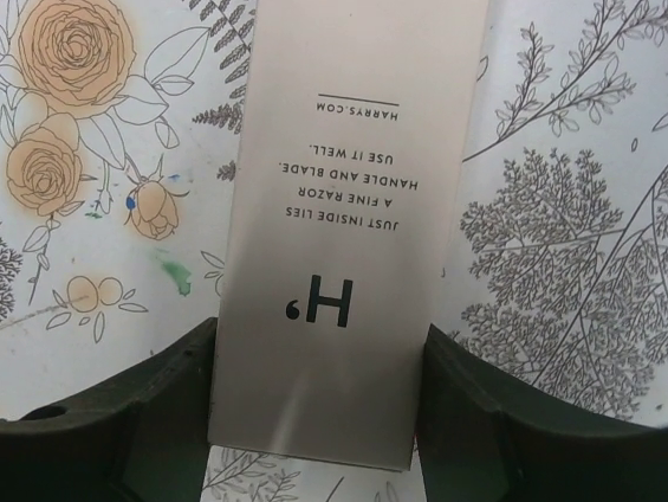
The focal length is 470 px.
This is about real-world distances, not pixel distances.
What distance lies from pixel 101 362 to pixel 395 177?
4.70 inches

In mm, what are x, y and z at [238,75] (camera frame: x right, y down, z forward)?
(-30, -56, 148)

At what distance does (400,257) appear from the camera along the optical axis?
119mm

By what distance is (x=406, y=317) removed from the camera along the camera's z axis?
0.12 m

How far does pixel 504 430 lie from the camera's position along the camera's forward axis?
7.2 cm

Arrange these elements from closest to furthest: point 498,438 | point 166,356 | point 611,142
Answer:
point 498,438 → point 166,356 → point 611,142

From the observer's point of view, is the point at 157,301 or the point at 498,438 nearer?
the point at 498,438

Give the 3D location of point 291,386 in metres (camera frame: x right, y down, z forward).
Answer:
(-0.011, 0.035, 0.120)

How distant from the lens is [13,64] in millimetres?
150

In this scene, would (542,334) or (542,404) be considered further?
(542,334)

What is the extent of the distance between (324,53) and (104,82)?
79 mm

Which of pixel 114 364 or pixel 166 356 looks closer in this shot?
pixel 166 356

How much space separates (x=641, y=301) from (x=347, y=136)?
11.1 cm

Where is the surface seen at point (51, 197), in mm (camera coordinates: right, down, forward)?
(-95, -18, 153)

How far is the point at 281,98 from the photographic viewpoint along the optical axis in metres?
0.12

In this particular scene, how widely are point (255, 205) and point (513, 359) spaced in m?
0.10

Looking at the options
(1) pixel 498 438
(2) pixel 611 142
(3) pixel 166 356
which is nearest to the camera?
(1) pixel 498 438

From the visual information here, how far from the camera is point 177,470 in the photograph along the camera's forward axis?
98 mm

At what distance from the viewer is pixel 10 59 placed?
150mm

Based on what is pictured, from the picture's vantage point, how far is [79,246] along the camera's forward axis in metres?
0.15

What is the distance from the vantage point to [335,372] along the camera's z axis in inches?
4.73

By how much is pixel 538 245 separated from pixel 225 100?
0.362 feet

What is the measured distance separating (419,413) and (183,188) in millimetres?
101
